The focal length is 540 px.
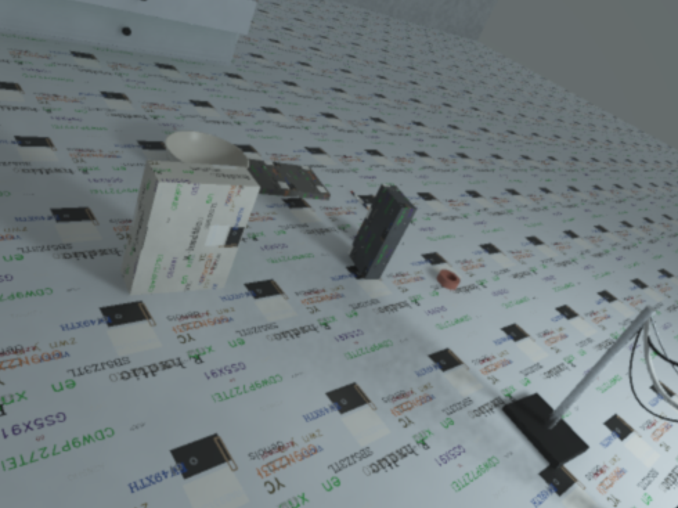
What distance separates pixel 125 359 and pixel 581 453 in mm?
753

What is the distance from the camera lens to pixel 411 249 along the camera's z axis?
132.0cm

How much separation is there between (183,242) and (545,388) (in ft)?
2.407

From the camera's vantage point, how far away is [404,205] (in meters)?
1.053

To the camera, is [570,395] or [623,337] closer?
[623,337]

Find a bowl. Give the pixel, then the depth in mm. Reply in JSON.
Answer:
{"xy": [204, 150], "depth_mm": 1272}

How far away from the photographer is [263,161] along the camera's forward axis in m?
1.362

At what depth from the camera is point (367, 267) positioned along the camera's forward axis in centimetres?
112.6

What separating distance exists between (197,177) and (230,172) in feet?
0.218

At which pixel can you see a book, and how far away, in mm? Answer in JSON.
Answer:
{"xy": [287, 180], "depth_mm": 1325}

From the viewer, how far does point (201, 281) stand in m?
0.898

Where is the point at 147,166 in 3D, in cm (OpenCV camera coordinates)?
(-27.4, -12.5, 76.4)

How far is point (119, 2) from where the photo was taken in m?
1.488

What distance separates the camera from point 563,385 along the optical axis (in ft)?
3.626

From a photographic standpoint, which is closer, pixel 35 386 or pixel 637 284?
pixel 35 386

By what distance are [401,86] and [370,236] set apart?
1775 mm

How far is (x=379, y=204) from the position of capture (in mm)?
1100

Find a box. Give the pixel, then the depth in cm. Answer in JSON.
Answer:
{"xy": [381, 231], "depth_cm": 109.2}

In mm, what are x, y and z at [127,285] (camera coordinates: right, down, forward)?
(-330, 49, 842)

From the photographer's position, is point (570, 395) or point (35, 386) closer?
point (35, 386)
